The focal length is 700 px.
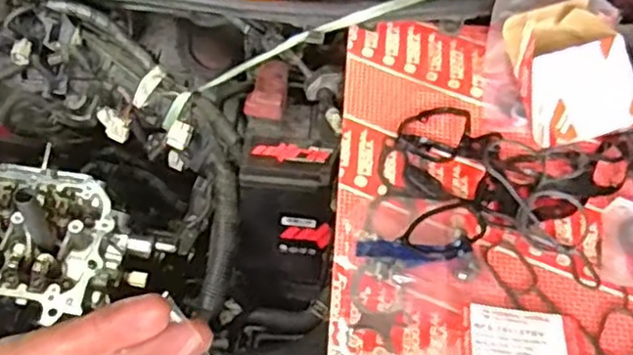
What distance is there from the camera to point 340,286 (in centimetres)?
66.8

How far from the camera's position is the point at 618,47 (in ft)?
2.453

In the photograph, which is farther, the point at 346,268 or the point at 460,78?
the point at 460,78

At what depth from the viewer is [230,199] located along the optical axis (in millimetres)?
824

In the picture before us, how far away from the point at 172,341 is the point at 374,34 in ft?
2.113

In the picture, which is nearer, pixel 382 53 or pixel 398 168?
pixel 398 168

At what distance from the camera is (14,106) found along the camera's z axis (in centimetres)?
125.3

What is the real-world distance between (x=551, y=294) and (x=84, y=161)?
39.01 inches

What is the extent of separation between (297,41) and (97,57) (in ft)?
0.890

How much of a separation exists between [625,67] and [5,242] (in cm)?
76.0

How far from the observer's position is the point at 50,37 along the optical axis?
87.4 centimetres

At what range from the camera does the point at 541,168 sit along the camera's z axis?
2.466 ft

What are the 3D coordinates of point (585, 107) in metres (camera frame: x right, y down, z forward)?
(0.257, -0.067, 0.737)

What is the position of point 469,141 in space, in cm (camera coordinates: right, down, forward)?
(15.6, -3.7, 77.2)

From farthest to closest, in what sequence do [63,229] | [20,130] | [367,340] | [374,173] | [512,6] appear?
[20,130] → [63,229] → [512,6] → [374,173] → [367,340]

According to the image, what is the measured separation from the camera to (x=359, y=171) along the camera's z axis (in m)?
0.742

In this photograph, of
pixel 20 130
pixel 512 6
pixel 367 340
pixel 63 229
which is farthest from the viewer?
pixel 20 130

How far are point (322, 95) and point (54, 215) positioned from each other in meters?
0.398

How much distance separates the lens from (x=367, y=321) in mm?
655

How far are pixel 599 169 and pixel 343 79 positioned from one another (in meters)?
0.278

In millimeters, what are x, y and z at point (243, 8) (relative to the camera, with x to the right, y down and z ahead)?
(-85, -190, 797)

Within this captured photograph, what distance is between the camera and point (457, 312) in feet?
2.180
